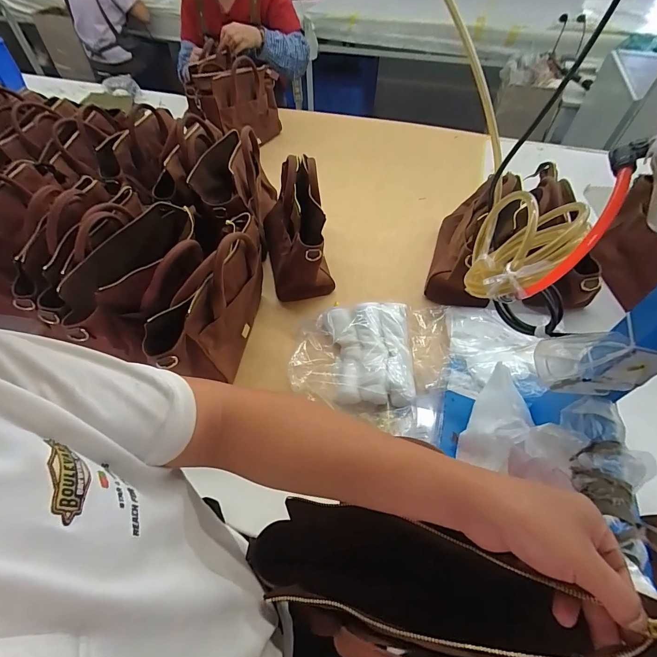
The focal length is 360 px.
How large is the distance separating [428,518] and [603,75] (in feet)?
6.154

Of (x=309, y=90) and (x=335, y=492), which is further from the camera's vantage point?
(x=309, y=90)

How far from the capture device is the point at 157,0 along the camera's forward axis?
1.946 m

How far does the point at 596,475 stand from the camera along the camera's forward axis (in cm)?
34.7

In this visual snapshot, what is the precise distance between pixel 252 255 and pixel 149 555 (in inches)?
16.93

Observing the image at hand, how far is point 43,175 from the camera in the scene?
67.6 centimetres

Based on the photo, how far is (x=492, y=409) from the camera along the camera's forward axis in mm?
508

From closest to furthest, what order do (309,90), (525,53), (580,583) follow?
(580,583) → (525,53) → (309,90)

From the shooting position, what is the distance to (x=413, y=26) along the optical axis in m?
1.658

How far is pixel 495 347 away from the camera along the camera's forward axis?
0.620m

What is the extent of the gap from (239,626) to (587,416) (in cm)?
38.3

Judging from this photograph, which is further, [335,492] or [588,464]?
[588,464]

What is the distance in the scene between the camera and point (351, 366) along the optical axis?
2.015 ft

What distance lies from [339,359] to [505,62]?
1.767 metres

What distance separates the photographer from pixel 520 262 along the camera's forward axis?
350 mm

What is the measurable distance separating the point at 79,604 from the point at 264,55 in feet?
4.575

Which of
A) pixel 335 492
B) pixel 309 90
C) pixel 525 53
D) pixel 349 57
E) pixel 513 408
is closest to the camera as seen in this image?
pixel 335 492

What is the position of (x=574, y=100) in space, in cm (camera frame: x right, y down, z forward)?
(100.0, -93.1, 147.1)

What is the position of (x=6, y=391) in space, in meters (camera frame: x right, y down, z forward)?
(-0.174, 0.034, 0.187)

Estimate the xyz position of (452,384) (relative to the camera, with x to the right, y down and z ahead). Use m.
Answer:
(0.202, 0.091, 0.593)

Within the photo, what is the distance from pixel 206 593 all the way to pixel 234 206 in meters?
0.617

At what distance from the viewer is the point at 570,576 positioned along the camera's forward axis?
24.7 centimetres
